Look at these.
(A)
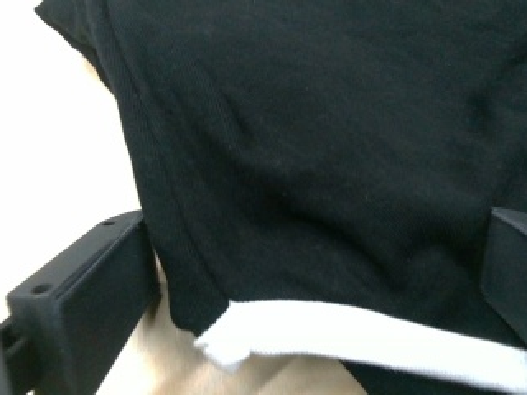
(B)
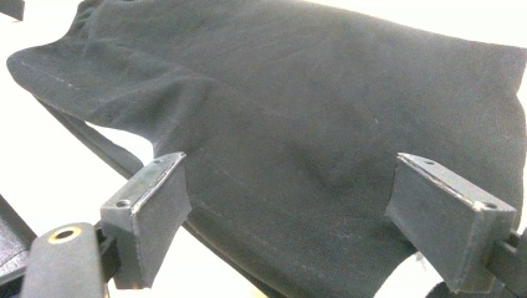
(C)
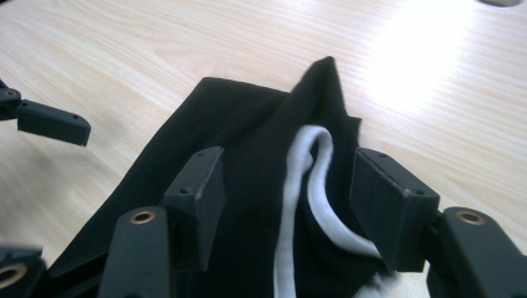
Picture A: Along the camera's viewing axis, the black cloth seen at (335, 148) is 10.7cm out.
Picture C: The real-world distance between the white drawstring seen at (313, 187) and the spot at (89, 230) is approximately 15.3cm.
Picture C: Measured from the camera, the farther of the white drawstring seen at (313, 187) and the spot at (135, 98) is the spot at (135, 98).
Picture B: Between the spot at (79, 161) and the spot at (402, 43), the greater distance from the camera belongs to the spot at (402, 43).
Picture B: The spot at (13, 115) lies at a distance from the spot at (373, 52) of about 25.2cm.
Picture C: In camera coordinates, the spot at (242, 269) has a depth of 15.2cm.
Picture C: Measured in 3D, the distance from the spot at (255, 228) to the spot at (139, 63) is 21.6cm.
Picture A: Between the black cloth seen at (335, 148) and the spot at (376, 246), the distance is 3.2cm.
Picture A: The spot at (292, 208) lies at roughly 10.0cm from the camera.
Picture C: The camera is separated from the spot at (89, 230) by 17.9cm.
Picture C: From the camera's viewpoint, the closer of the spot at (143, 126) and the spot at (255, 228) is the spot at (255, 228).
